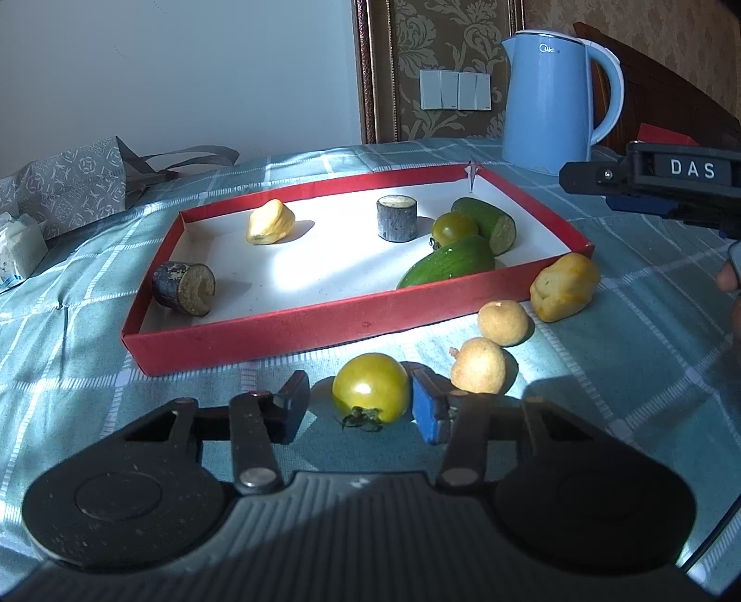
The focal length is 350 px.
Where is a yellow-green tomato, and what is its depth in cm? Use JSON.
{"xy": [371, 388], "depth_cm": 13.9}
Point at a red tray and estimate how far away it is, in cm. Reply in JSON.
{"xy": [324, 320], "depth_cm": 17.9}
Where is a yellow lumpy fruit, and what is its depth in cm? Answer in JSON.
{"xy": [564, 287], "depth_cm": 17.9}
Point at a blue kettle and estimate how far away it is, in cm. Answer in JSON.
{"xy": [554, 100], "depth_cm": 39.3}
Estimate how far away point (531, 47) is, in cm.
36.7
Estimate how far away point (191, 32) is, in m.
0.500
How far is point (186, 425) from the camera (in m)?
0.077
